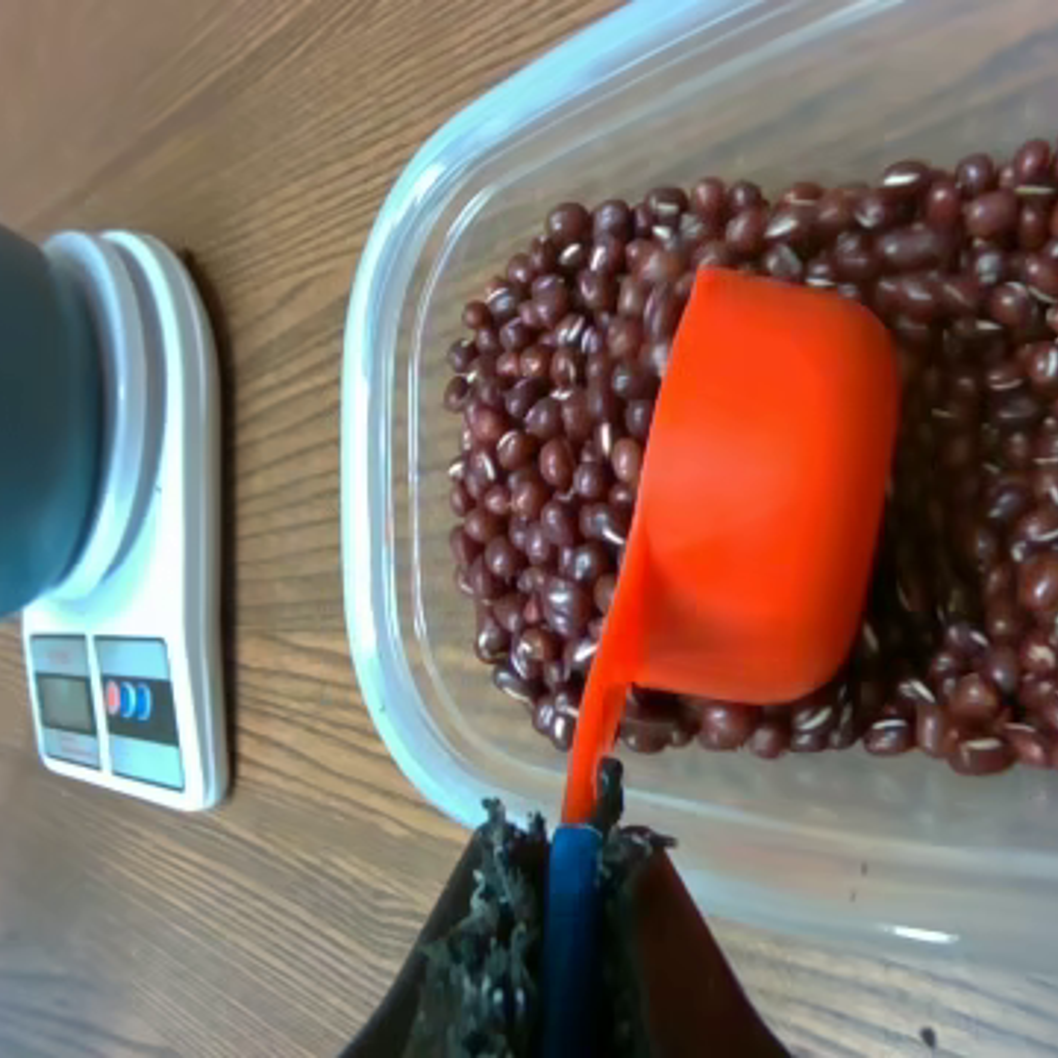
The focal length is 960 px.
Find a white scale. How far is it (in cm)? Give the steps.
Location: (121, 645)
Edge pixels: (113, 232), (127, 790)
Size in pixels = √((127 - 113)² + (790 - 232)²) = 558 px
Real size ≈ 21.2 cm
Distance = focal length · real size / size in pixels = 960 · 21.2 / 558 = 36.5 cm
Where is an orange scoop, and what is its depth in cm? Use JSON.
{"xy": [742, 577], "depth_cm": 11.8}
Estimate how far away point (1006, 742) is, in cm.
13.3
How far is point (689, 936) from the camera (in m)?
0.069
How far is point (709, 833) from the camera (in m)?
0.204
